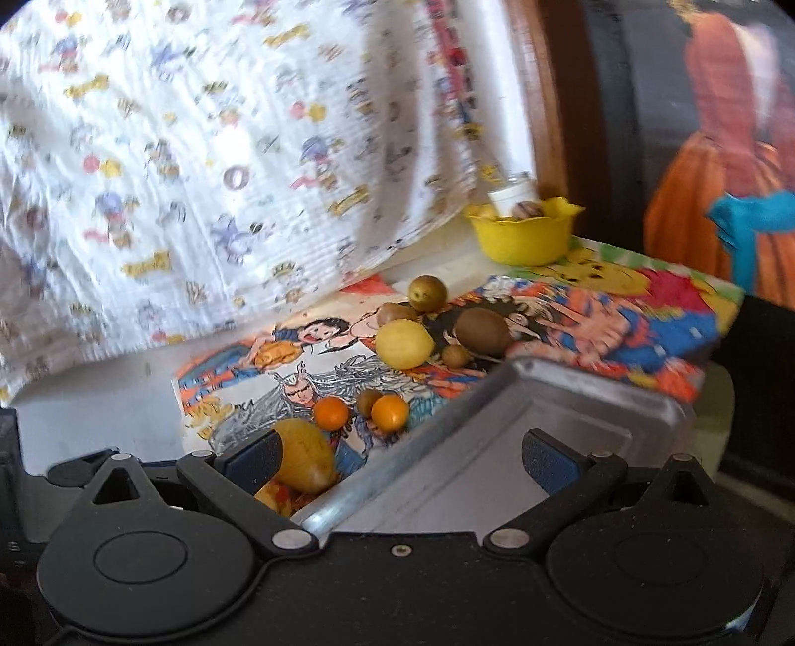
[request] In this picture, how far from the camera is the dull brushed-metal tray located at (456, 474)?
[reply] ~268 millimeters
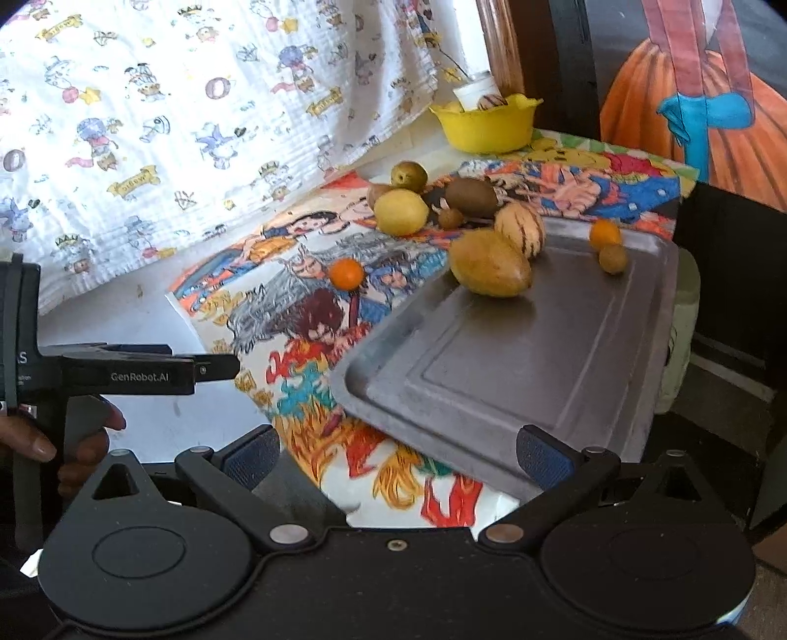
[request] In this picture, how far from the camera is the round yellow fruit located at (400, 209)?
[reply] ~392 millimeters
